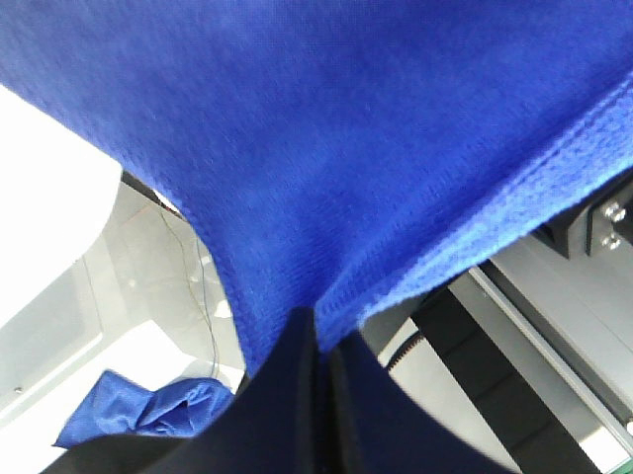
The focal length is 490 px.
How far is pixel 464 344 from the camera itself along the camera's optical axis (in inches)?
13.20

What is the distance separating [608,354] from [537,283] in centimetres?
6.0

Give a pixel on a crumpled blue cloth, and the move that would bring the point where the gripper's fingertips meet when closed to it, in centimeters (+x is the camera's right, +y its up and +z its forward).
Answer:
[139,416], offset (-25.3, -25.9, 59.2)

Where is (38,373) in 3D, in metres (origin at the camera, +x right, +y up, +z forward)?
(-0.380, -0.218, 0.678)

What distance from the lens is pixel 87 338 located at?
676 millimetres

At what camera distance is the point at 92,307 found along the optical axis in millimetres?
699

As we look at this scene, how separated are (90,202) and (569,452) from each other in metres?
0.295

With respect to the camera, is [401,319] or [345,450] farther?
[401,319]

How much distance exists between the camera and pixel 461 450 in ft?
0.207

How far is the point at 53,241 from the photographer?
0.458 feet

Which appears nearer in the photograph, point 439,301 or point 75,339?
point 439,301

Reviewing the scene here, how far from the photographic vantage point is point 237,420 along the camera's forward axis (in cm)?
7.2

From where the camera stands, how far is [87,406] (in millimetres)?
712

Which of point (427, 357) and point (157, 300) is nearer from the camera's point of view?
point (427, 357)

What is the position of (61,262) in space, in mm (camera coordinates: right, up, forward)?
(-75, -14, 147)

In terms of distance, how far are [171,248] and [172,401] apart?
0.309 meters

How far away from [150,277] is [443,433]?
787 mm

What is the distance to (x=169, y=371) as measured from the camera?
737 millimetres
